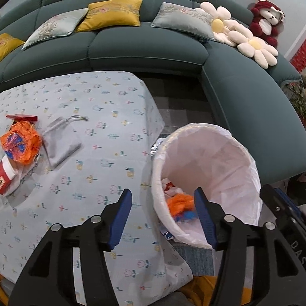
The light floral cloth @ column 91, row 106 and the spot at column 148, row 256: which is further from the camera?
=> the light floral cloth @ column 91, row 106
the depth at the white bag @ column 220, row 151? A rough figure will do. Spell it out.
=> thirty-four centimetres
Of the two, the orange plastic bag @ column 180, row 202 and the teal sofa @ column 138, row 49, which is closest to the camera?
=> the orange plastic bag
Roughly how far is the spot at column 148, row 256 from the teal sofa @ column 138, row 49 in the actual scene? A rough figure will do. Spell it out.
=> eighty-five centimetres
